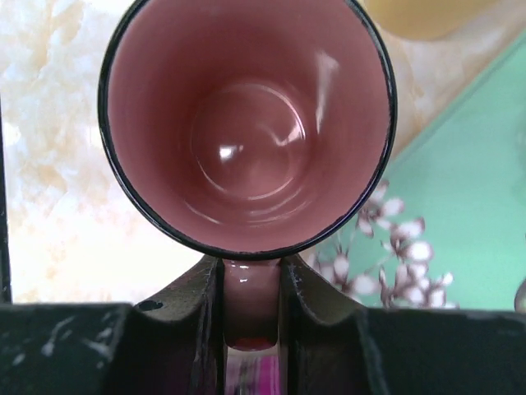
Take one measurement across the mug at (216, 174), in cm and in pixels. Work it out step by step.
Real size ≈ 7.7 cm
Edges: (115, 174), (380, 174)
Size in the image = 380 − 115 = 265 px
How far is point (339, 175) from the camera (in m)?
0.11
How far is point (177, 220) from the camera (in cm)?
9.5
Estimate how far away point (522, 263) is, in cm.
22.1
